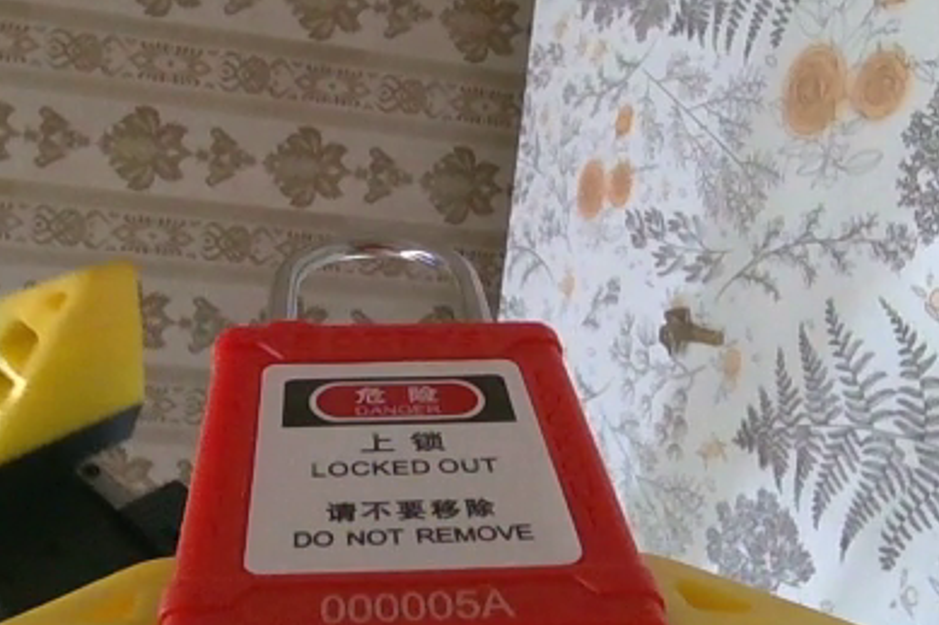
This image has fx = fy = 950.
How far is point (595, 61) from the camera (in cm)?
62.7
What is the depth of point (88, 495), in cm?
26.7
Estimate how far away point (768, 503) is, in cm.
41.1
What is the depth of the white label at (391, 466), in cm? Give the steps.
Physical size ≈ 2.7 cm
Opposite edges: (254, 470), (551, 462)
Size in pixels = √((551 - 254)² + (470 - 462)²) = 297 px
Distance from the camera = focal length · physical size / size in pixels = 950 · 2.7 / 297 = 8.6 cm
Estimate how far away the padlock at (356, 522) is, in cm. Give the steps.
Physical size ≈ 3.7 cm
Opposite edges: (183, 526), (620, 518)
Size in pixels = √((620 - 183)² + (526 - 518)²) = 437 px
Distance from the camera = focal length · physical size / size in pixels = 950 · 3.7 / 437 = 8.0 cm
